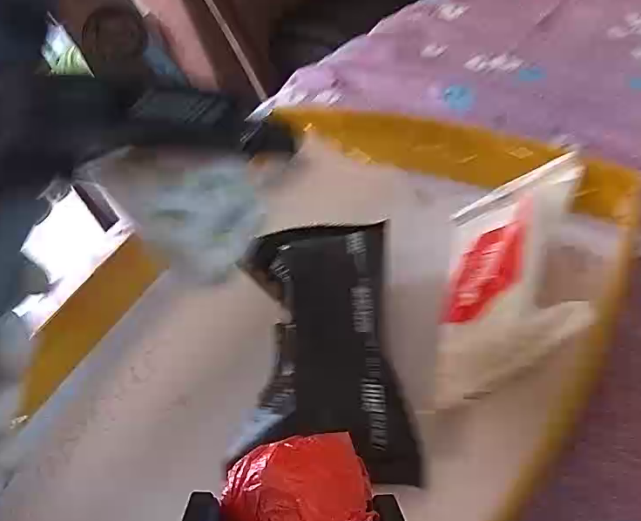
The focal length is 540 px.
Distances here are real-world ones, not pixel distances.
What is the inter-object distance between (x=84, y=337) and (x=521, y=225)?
22.6 cm

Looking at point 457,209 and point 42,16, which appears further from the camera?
point 457,209

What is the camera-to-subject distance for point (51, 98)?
0.404 ft

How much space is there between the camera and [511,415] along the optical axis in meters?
0.187

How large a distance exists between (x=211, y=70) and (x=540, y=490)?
130.8 centimetres

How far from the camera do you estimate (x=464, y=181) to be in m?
0.282

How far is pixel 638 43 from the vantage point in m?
0.383

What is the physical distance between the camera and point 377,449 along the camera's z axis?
169 mm

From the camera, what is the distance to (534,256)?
0.598 feet

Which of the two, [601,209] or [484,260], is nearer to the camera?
[484,260]

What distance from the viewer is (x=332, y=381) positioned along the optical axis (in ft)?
0.612

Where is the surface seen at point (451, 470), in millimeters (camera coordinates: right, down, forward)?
(49, 74, 180)

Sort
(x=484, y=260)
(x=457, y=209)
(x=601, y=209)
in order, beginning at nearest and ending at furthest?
(x=484, y=260) → (x=601, y=209) → (x=457, y=209)

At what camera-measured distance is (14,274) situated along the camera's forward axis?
14.5 cm

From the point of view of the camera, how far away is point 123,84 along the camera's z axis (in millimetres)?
136

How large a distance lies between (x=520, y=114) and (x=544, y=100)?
28 mm

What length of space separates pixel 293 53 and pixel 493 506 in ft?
4.470

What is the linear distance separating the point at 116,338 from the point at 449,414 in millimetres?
183

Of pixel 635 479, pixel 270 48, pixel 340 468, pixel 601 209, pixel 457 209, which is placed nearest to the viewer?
pixel 340 468

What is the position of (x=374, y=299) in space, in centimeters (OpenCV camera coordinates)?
(2.1, 1.5, 21.0)

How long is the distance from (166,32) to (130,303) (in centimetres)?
124.0

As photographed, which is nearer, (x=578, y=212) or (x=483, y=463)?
(x=483, y=463)

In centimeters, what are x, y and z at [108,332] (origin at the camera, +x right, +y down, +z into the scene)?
(-11.9, 3.7, 28.2)
